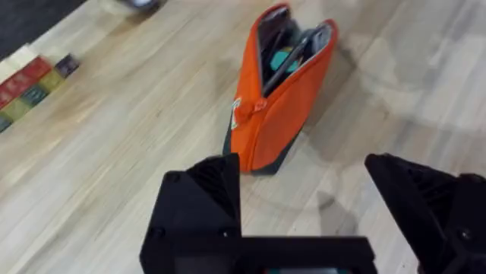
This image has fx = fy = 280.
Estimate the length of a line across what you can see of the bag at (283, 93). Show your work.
Actual span ≈ 9.5 cm
Edges: (239, 79), (312, 103)
Span in the image = √((312 − 239)² + (103 − 79)²) = 77 px
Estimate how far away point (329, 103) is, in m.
0.402
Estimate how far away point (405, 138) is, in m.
0.379
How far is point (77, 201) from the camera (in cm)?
34.8
